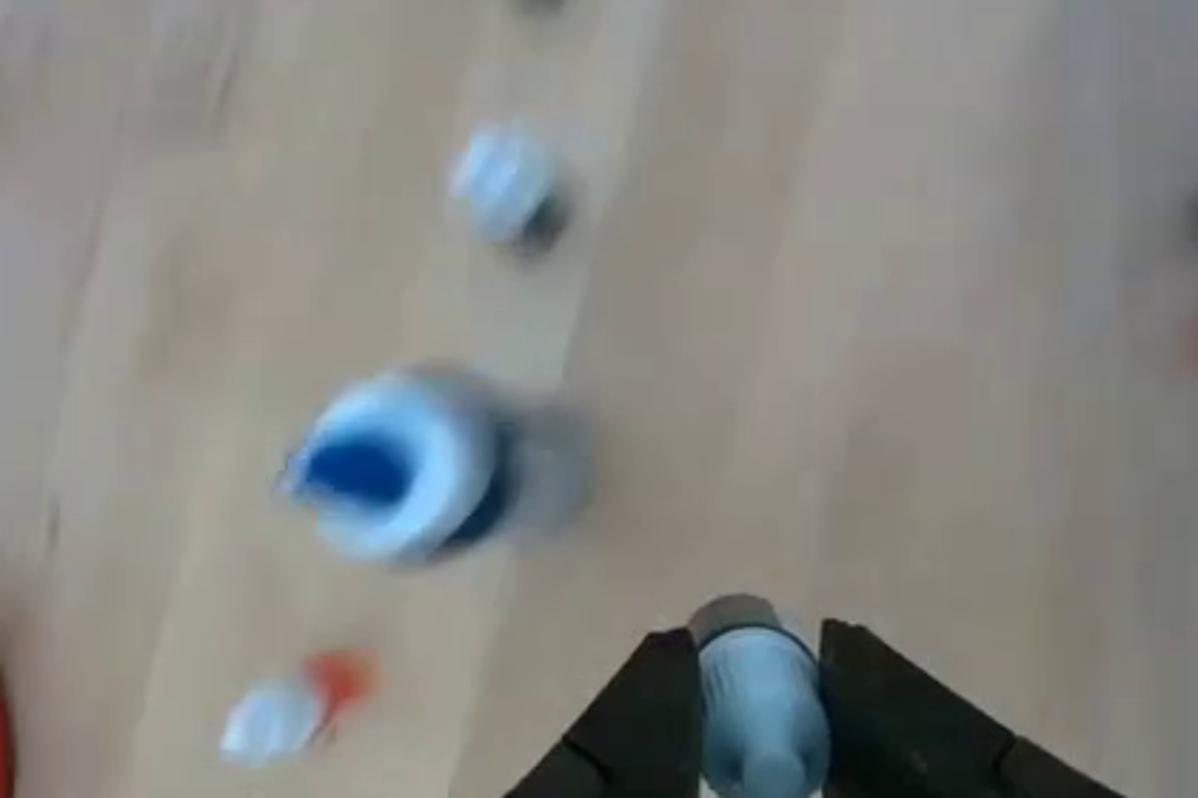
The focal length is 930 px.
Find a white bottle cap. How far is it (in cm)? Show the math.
Pixel: (275, 719)
Edges: (245, 698), (297, 750)
Size in the image = √((297 − 245)² + (750 − 698)²) = 74 px
Physical size ≈ 1.7 cm
Depth = focal length × physical size / size in the image = 930 × 1.7 / 74 = 21.4 cm
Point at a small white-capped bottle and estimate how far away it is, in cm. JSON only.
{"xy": [503, 178], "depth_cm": 20.3}
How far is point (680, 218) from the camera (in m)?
0.235
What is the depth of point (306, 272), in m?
0.247
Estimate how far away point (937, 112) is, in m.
0.229
